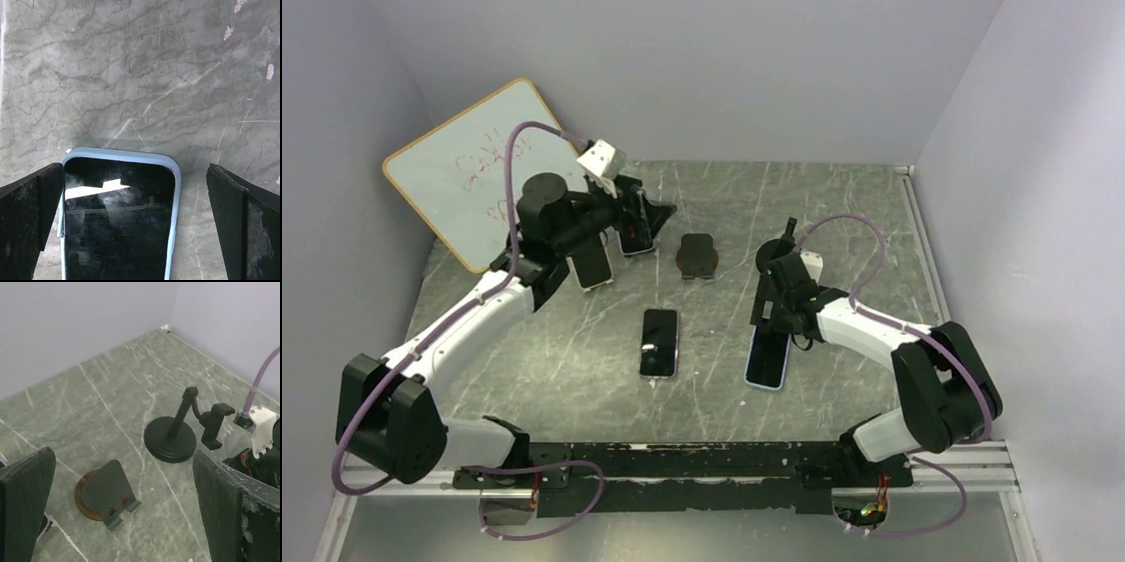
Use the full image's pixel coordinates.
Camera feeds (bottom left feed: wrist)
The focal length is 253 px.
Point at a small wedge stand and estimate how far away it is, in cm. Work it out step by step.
Location: (111, 492)
Opposite edges: (81, 511), (130, 485)
Apparent size = √((130 − 81)² + (511 − 485)²) = 55 px
Actual size ≈ 9.3 cm
Depth = focal length × actual size / apparent size = 253 × 9.3 / 55 = 42.8 cm
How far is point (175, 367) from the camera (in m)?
0.703
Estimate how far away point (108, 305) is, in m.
0.605
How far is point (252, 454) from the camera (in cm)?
36.9
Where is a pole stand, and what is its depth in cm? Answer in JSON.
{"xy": [171, 442], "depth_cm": 51.8}
